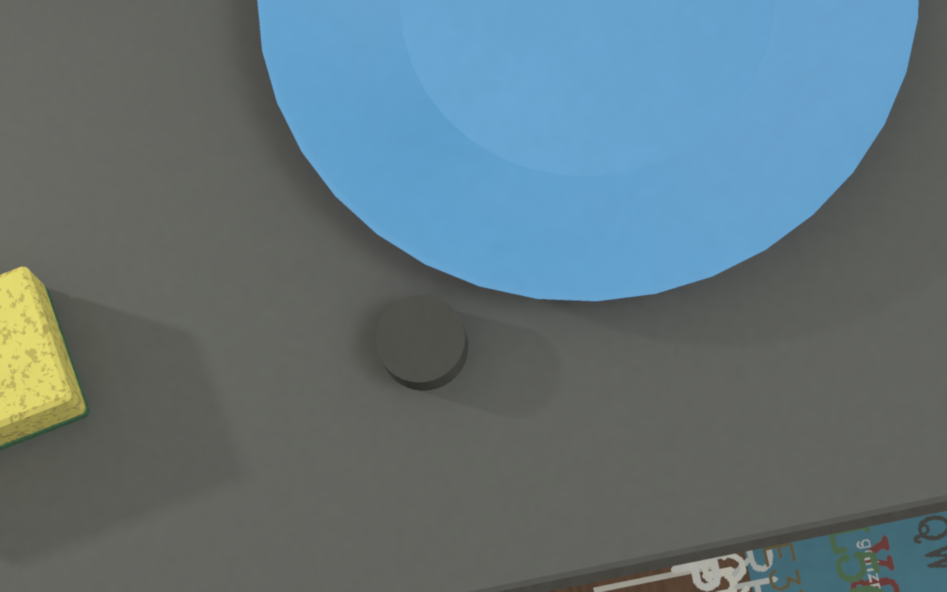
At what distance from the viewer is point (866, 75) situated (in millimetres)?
995

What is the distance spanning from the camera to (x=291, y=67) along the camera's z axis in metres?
1.01

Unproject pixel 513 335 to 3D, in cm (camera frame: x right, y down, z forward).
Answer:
(1.6, 1.5, 100.0)

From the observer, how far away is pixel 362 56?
3.357 feet

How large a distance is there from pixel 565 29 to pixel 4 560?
0.996ft

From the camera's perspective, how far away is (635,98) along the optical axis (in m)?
1.01

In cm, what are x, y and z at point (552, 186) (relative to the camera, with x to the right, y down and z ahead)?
(3.1, -4.3, 100.7)

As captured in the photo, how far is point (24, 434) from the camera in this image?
99.6cm

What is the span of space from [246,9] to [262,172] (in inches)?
2.74

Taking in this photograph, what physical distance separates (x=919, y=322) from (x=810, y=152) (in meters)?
0.08

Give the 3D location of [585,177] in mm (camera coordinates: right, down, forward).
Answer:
(44, -46, 1008)

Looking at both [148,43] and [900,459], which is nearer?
[900,459]

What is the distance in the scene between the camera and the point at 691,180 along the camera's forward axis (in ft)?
3.28

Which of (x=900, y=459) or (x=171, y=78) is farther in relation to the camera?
(x=171, y=78)

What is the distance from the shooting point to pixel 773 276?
997 millimetres

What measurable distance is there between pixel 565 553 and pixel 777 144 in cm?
17.8

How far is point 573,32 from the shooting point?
1024 mm

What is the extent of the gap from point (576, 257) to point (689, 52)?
98 mm

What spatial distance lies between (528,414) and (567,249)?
66mm

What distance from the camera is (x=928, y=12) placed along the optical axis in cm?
101.8
